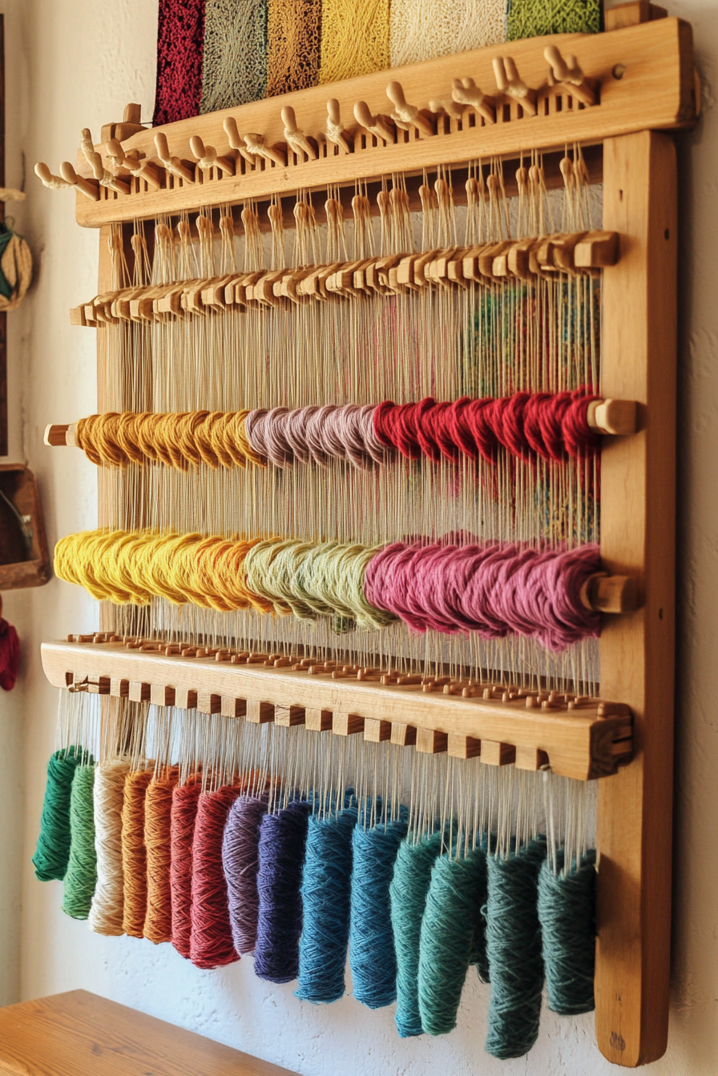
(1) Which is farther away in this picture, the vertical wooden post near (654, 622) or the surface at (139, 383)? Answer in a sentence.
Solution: Between the vertical wooden post near (654, 622) and the surface at (139, 383), the greater distance from the camera belongs to the surface at (139, 383).
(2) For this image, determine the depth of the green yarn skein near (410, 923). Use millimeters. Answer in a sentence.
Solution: The green yarn skein near (410, 923) appears at a camera distance of 1590 millimeters.
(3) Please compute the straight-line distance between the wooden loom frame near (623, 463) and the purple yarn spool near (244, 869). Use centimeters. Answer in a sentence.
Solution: Measured point to point, the wooden loom frame near (623, 463) and the purple yarn spool near (244, 869) are 56.8 centimeters apart.
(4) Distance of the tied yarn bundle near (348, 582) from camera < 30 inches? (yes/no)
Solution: No
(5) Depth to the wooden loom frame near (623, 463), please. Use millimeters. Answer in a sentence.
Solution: Along the camera's viewing axis, the wooden loom frame near (623, 463) is 1481 millimeters out.
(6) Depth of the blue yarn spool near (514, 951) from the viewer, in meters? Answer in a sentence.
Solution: The camera is separated from the blue yarn spool near (514, 951) by 1.511 meters.
